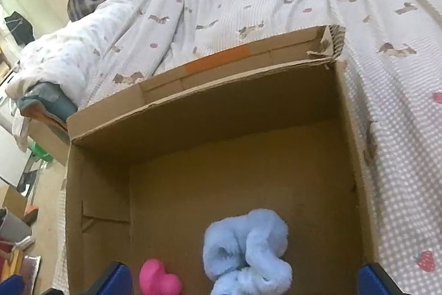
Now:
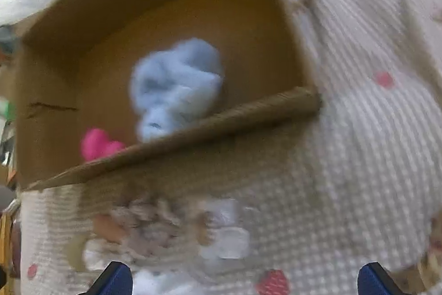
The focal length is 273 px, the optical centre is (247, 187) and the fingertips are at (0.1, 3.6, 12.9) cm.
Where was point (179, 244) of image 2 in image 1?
out of view
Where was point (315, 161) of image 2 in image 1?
out of view
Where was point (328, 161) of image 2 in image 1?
out of view
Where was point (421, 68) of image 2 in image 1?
out of view
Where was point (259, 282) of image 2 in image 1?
out of view
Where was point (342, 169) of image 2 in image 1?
out of view
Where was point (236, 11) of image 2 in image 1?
[305, 170]
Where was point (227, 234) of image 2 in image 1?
out of view
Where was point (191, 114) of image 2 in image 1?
out of view
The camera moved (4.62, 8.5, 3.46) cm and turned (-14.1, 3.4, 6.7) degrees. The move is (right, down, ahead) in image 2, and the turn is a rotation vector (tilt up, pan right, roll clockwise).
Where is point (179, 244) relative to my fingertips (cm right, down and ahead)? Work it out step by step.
Same point in image 1: out of view, so can't triangulate
Depth ≈ 20.9 cm
Right of the camera ≈ -5.4 cm
Down from the camera ≈ 4.5 cm
Offset = (right, down, depth) - fingertips = (-5.4, 4.5, 20.9) - (0.1, 3.6, 12.9) = (-5.5, 0.9, 8.0) cm
Between the fingers? no
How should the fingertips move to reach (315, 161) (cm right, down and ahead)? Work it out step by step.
Same point in image 1: out of view, so can't triangulate
Depth ≈ 17.6 cm
Right of the camera ≈ 4.5 cm
Down from the camera ≈ -1.8 cm
Offset = (right, down, depth) - fingertips = (4.5, -1.8, 17.6) - (0.1, 3.6, 12.9) = (4.4, -5.4, 4.7) cm
Between the fingers? no
